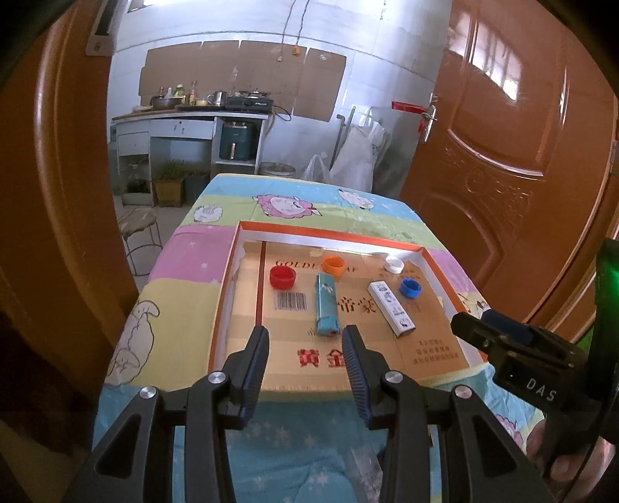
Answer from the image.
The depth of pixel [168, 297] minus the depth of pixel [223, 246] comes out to -0.091 m.
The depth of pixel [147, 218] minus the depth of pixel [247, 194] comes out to 0.512 m.
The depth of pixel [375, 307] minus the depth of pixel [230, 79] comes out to -1.125 m.
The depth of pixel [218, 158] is 1.481 m.
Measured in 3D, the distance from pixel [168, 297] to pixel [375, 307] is 0.238 m.
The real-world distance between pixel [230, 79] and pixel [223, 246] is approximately 1.948 m.
